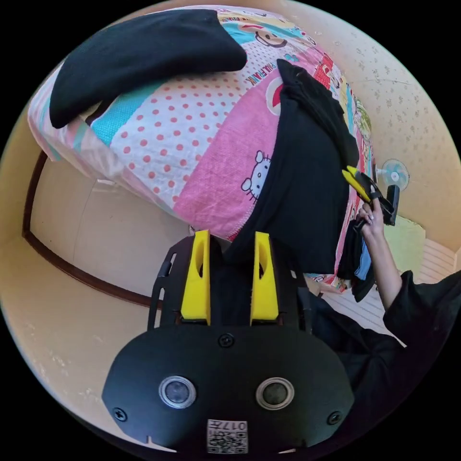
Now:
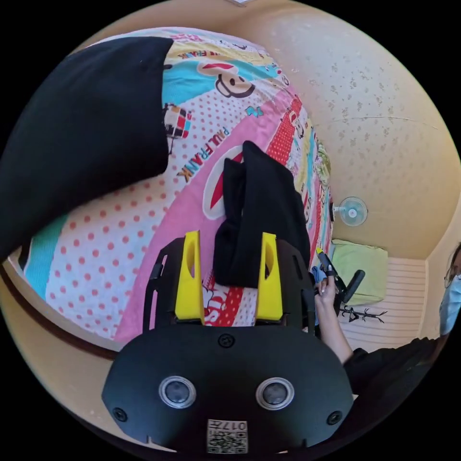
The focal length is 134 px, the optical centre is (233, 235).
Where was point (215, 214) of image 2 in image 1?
[277, 112]
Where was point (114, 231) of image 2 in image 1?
[202, 96]
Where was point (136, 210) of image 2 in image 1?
[219, 89]
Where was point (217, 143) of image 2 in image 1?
[269, 71]
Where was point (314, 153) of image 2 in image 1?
[353, 108]
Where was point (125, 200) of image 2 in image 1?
[210, 83]
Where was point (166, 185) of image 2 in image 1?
[239, 83]
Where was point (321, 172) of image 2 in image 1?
[362, 127]
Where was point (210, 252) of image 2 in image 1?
[275, 136]
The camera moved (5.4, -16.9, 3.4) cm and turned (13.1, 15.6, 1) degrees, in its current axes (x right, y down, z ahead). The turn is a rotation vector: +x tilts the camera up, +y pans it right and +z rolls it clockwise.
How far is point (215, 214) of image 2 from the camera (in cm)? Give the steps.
Match in image 1: (277, 112)
Lens distortion: too large to triangulate
Depth by eye ≈ 24.1 cm
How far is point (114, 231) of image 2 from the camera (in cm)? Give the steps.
Match in image 1: (202, 96)
Lens distortion: too large to triangulate
Depth by eye ≈ 12.4 cm
